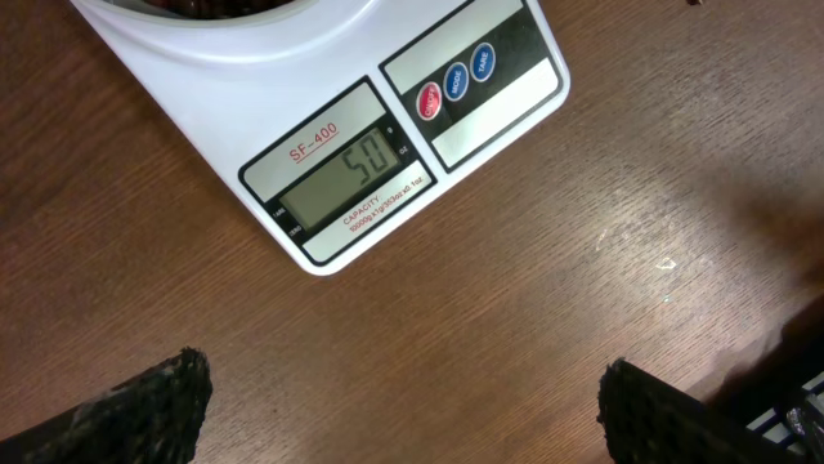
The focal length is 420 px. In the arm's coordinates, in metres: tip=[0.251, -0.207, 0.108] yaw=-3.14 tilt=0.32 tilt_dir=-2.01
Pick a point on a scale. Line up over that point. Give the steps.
Scale: pixel (344, 102)
Going straight down, the gripper lands at: (377, 259)
Gap right in the image ≈ -0.016 m
Gap up in the image ≈ 0.073 m
Image right, in the arm's axes = (cos(yaw), sin(yaw)) = (cos(-3.14), sin(-3.14)) = (-1.000, -0.002)
Image up, in the arm's axes = (-sin(yaw), cos(yaw)) = (0.002, -1.000)
Move = gap right × image right + gap up × image up = -0.016 × (-1.000, -0.002) + 0.073 × (0.002, -1.000) = (0.016, -0.073) m
Target = tip + move = (0.251, -0.207) + (0.016, -0.073) = (0.267, -0.280) m
Distance to move = √(0.016² + (-0.073)²) = 0.075 m
Lined up to begin with (within 0.02 m)? 0.075 ≥ 0.02, so no
